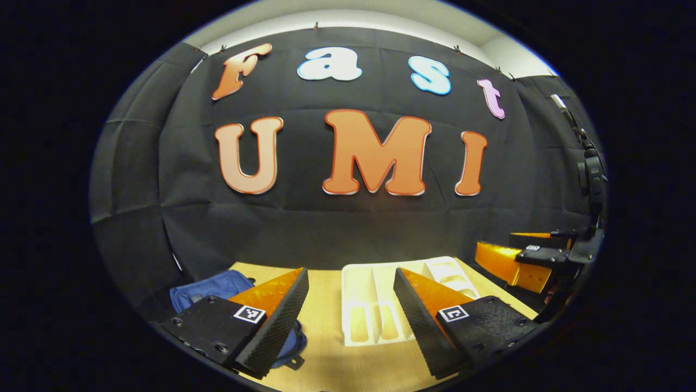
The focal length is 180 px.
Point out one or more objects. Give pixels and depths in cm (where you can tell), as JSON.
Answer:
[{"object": "wooden table", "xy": [323, 348]}, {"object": "blue schoolbag", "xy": [214, 289], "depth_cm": 35.4}]

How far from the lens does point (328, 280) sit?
63.2cm

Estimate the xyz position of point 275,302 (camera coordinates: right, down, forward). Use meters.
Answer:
(-0.045, 0.073, 0.086)

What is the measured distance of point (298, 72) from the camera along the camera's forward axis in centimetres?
43.9

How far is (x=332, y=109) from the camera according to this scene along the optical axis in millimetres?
495

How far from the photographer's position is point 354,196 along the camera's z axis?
610 mm

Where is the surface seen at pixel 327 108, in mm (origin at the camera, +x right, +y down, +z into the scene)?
(-67, -349, 494)

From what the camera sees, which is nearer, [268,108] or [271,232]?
[268,108]

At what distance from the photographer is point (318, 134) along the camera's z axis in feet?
1.718

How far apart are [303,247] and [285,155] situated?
1.357 ft

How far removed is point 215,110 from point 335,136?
541 millimetres

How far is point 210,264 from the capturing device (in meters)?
0.617

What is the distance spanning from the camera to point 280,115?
49.5cm

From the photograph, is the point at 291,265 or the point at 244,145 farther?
the point at 291,265

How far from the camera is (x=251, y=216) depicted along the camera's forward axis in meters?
0.631

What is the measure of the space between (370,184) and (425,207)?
247 millimetres

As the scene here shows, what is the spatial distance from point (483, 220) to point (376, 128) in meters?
0.705
